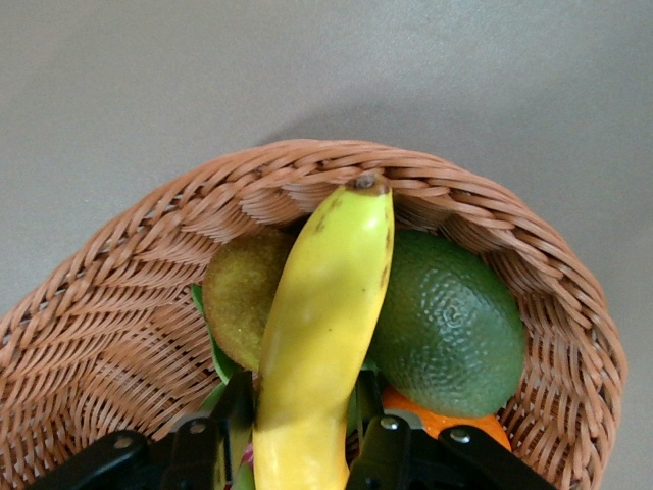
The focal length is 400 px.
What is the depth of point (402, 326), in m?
0.148
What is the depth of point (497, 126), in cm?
19.4
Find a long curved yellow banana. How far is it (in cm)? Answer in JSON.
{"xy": [330, 295], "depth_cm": 12.5}
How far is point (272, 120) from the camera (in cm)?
19.8
